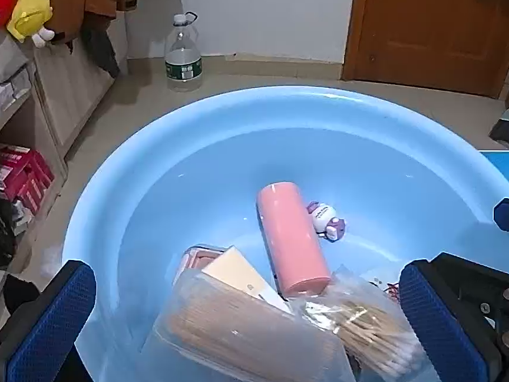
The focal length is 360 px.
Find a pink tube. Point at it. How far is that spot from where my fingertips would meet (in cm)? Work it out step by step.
Where the fingertips would meet: at (246, 252), depth ~ 13.1 cm
Pink tube: at (301, 272), depth ~ 22.0 cm
Forward = object depth - fingertip depth = 22.0 - 13.1 = 8.9 cm
Right of the fingertips ~ 3.5 cm
Down from the fingertips ~ 3.8 cm
Distance = sqrt(forward**2 + right**2 + down**2) = sqrt(8.9**2 + 3.5**2 + 3.8**2) = 10.3 cm
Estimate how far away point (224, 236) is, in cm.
26.9
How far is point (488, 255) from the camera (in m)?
0.178
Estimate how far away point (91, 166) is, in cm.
114.9
